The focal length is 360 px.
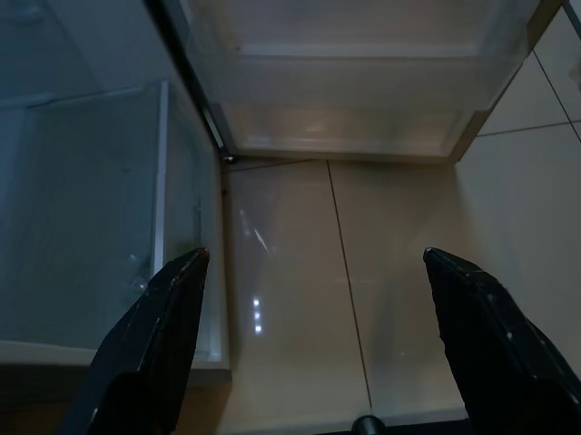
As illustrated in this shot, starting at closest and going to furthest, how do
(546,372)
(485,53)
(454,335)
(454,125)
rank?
(546,372), (454,335), (485,53), (454,125)

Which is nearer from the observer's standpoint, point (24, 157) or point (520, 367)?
point (520, 367)

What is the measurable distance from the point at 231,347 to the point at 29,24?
0.631 metres

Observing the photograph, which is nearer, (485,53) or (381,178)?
(485,53)

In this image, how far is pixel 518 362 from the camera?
2.64 inches

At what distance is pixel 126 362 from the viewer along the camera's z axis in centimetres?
6.5

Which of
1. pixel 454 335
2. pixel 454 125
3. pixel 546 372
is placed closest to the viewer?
pixel 546 372

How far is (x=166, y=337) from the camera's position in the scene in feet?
0.242

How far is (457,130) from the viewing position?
71.5cm

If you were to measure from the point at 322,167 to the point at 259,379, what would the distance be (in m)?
0.489

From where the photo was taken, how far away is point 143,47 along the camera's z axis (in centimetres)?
54.7

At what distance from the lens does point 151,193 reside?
21.24 inches

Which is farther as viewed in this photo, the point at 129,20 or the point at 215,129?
the point at 215,129

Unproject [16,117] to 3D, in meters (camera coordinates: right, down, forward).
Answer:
(-0.495, -0.183, 0.643)

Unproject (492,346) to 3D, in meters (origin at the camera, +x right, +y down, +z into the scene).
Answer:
(0.041, 0.026, 0.074)

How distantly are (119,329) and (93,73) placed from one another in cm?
64.6

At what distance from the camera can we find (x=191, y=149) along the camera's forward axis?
2.241 ft

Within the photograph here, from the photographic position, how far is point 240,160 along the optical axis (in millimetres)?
888

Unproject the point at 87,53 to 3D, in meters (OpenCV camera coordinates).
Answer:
(-0.316, -0.257, 0.552)

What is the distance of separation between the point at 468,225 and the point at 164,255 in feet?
2.132

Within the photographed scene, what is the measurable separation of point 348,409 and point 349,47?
627mm

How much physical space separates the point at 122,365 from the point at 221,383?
0.696m

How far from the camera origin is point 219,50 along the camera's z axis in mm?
537
